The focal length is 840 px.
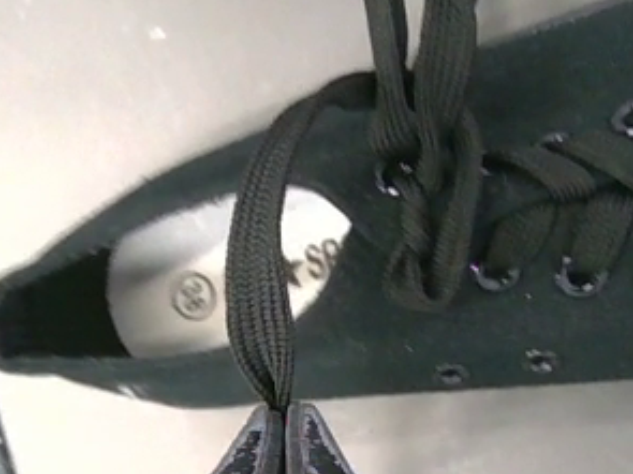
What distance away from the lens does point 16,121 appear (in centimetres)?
27.7

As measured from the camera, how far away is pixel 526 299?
0.554 feet

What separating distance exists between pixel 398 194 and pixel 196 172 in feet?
0.182

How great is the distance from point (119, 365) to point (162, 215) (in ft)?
0.117

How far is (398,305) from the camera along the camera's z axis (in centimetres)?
16.7

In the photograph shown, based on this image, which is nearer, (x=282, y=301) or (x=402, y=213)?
(x=282, y=301)

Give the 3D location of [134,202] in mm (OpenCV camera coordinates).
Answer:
(-42, -8, 195)

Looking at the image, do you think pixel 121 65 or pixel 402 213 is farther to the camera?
pixel 121 65

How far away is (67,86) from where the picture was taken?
0.269m

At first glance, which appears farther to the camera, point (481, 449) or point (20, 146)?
point (20, 146)

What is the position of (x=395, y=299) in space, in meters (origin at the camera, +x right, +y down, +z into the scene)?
(0.015, 0.012, 0.158)

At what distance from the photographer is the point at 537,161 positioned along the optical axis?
16.0cm

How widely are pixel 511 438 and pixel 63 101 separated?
0.171 metres

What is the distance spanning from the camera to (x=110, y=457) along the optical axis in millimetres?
268

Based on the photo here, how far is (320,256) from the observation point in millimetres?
219

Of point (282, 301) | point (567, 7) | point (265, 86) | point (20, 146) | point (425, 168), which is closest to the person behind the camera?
point (282, 301)

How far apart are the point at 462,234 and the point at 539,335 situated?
0.034 m

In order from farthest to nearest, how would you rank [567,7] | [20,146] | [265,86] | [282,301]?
1. [20,146]
2. [265,86]
3. [567,7]
4. [282,301]

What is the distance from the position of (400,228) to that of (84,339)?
0.098 meters

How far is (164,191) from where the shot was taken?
0.636ft

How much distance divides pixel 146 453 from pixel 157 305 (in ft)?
0.191

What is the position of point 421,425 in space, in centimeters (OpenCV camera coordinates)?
(2.9, 5.2, 23.0)

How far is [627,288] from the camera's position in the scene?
0.539ft
